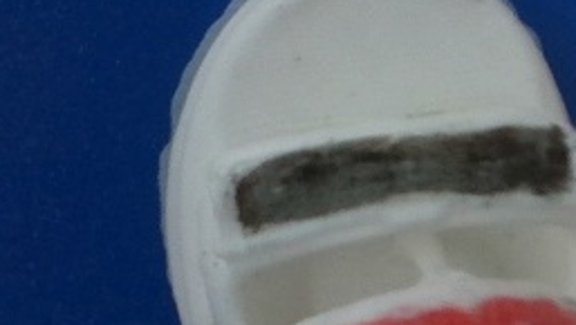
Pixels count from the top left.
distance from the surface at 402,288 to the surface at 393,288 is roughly 1mm
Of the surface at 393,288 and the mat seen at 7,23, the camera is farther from the mat seen at 7,23.
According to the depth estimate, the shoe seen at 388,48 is 121mm from the camera.
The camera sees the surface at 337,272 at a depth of 113mm.
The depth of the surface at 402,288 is 114mm.
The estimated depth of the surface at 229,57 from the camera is 123mm.
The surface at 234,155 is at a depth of 116mm.
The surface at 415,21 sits 122mm from the camera.
